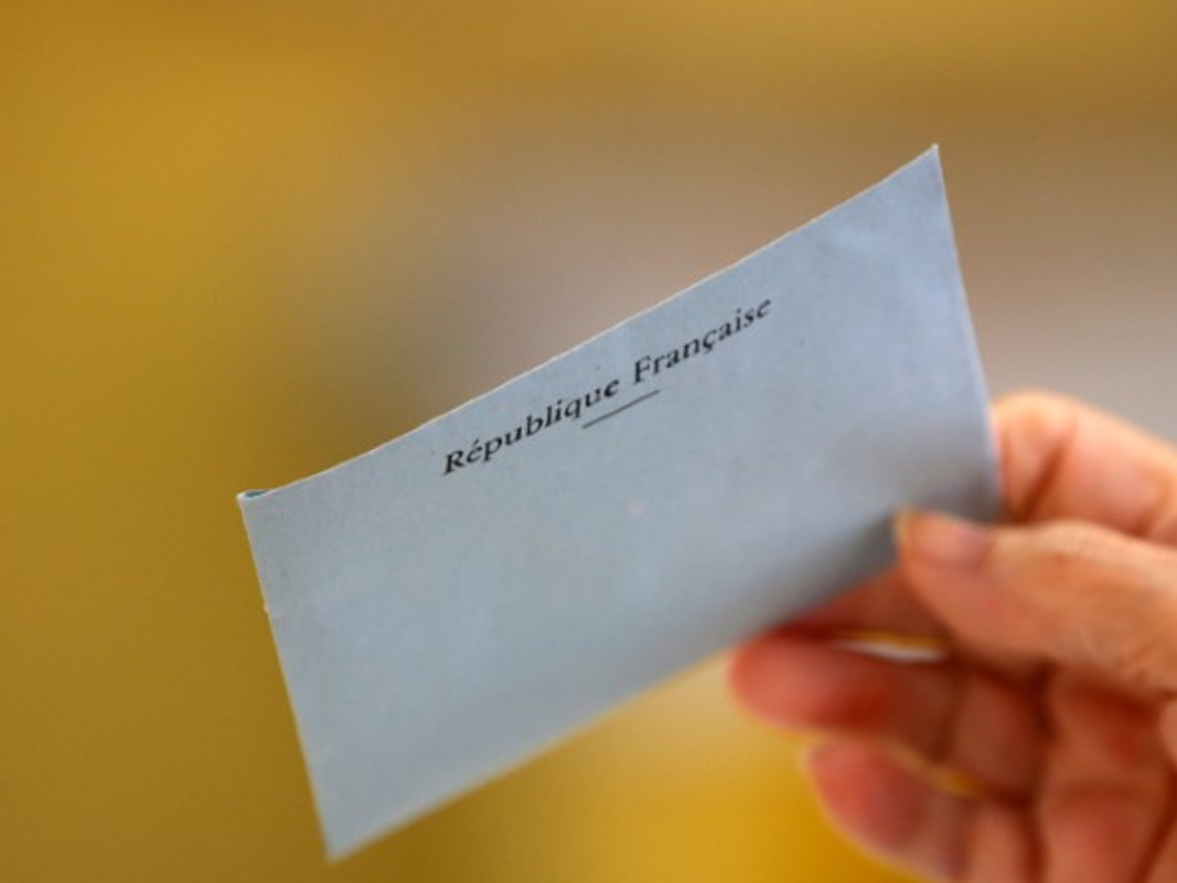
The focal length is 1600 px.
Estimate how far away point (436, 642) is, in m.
0.28
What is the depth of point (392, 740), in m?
0.29
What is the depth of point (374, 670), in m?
0.27
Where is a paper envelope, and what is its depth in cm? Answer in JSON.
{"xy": [624, 510], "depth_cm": 27.8}
